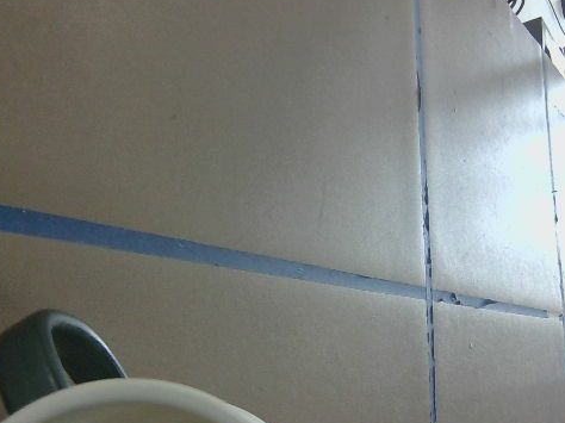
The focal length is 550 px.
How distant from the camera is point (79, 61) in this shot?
24.0 centimetres

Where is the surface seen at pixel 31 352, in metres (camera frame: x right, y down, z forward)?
(-0.065, 0.037, 0.142)

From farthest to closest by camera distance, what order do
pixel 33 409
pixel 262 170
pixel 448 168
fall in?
pixel 448 168 → pixel 262 170 → pixel 33 409

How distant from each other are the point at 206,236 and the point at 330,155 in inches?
5.01

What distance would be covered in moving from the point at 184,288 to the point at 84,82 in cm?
10.3

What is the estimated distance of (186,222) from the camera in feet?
0.89

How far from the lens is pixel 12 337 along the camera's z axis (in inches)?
5.72

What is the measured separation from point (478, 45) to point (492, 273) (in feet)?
0.82

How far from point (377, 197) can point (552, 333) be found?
40.8 cm

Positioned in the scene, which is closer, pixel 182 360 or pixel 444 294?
pixel 182 360

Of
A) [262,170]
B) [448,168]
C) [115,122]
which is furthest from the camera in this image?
[448,168]

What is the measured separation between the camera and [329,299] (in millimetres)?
349

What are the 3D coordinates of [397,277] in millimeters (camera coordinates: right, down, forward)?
(87, 50, 417)

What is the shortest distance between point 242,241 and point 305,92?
0.388ft

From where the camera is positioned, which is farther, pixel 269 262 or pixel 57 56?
pixel 269 262

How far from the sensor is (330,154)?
373 mm

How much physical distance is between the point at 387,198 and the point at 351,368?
0.442ft

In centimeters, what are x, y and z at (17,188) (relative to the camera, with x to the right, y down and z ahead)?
(-10.2, -0.9, 21.2)

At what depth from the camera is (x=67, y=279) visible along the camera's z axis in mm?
221

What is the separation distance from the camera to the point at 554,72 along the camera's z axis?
848 millimetres

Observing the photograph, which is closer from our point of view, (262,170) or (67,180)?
(67,180)

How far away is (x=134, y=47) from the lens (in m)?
0.26

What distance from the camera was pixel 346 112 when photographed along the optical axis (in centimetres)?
39.5
